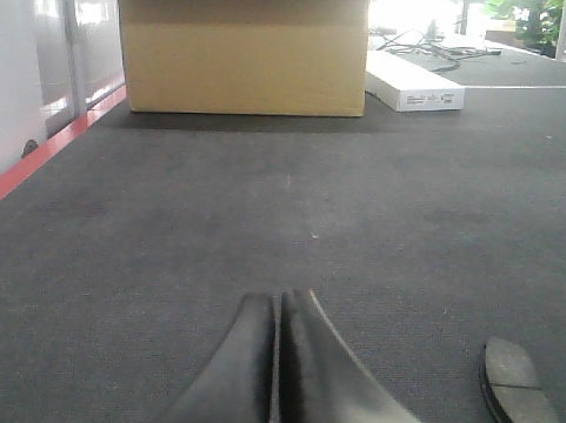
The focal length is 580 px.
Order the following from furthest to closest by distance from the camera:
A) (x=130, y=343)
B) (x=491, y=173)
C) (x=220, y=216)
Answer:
(x=491, y=173)
(x=220, y=216)
(x=130, y=343)

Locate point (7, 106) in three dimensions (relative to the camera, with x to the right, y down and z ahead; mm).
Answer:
(-406, -156, 851)

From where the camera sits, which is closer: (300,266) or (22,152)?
(300,266)

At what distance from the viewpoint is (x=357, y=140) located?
964 millimetres

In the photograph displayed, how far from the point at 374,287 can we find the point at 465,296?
0.076 m

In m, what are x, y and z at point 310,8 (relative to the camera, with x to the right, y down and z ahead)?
(0.049, -0.371, 1.045)

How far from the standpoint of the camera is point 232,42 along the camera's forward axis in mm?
1069

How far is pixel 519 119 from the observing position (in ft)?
3.660

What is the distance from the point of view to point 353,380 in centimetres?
8.7

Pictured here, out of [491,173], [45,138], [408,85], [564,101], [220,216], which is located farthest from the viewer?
[564,101]

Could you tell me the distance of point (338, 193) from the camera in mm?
727

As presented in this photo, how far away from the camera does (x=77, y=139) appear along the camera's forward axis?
956 millimetres

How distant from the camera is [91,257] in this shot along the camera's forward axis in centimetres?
56.0

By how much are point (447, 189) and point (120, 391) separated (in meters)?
0.501

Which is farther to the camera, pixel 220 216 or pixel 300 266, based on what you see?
pixel 220 216

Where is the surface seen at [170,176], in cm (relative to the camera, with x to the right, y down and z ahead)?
(-15.3, -4.7, 77.9)

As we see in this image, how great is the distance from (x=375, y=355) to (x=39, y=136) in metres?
0.763

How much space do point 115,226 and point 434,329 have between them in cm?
35.3

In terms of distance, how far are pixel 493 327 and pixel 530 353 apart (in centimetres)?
3.6

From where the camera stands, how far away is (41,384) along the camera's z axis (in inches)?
15.40

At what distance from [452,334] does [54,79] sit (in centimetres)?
88.4

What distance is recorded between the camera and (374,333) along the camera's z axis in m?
0.450

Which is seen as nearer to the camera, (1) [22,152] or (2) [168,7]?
(1) [22,152]
